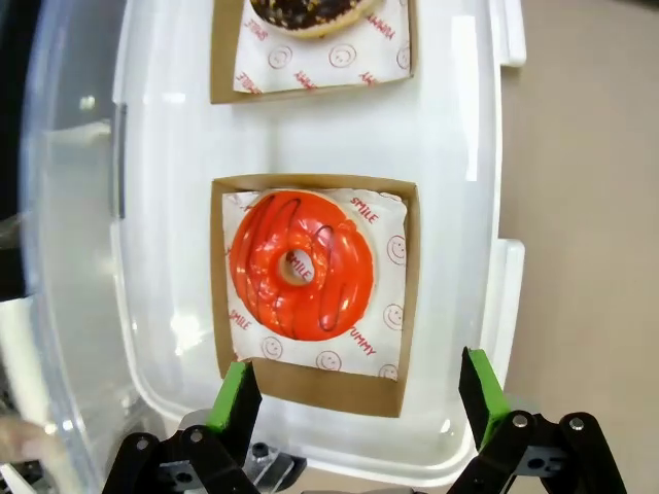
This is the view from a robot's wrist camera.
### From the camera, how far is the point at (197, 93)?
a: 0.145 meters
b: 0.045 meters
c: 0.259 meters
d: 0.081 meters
c

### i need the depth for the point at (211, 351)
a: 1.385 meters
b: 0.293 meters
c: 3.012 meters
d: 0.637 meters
b

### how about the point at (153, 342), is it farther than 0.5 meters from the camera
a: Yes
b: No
b

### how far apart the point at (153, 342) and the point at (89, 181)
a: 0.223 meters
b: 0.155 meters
b

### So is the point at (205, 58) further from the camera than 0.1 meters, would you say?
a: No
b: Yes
b

